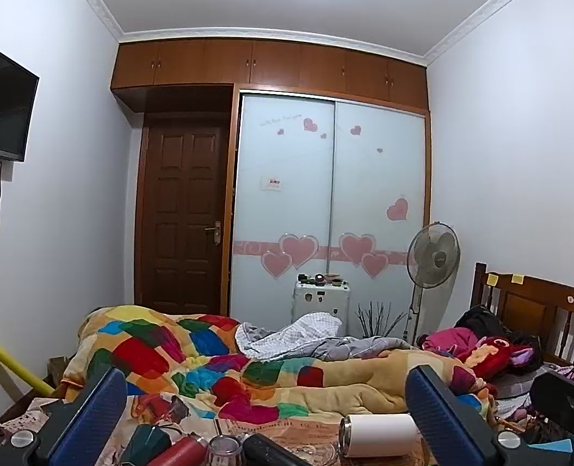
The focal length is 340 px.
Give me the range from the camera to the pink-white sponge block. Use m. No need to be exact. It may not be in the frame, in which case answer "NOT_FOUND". NOT_FOUND
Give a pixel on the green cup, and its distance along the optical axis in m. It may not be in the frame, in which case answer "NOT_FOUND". (144, 442), 0.4 m
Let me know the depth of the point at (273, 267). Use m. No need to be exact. 2.5 m
